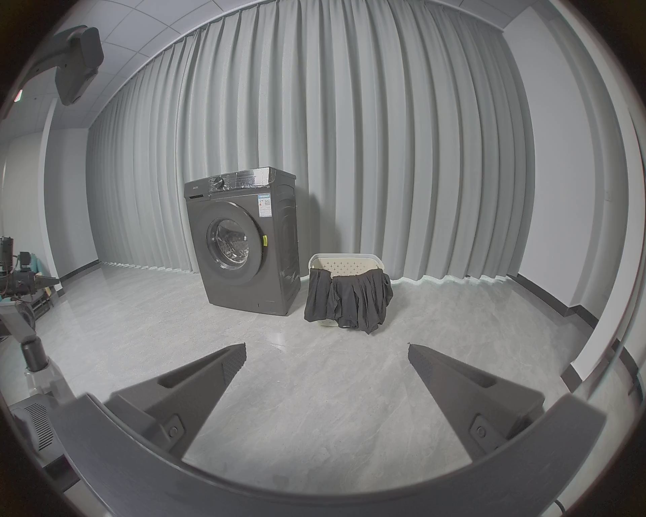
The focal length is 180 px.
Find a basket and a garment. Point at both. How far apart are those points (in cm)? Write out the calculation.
Basket: pixel (342, 264), depth: about 108.4 cm
Garment: pixel (355, 300), depth: about 84.0 cm
Difference across the image: about 17.4 cm
Depth difference = 108.4 - 84.0 = 24.4 cm
Straight-line distance = sqrt(difference across the image^2 + depth difference^2) = sqrt(17.4^2 + 24.4^2) = 30.0 cm
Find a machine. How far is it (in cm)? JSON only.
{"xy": [241, 214], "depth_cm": 80.6}
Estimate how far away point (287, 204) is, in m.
1.010
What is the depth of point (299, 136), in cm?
115.0
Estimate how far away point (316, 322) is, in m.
0.999
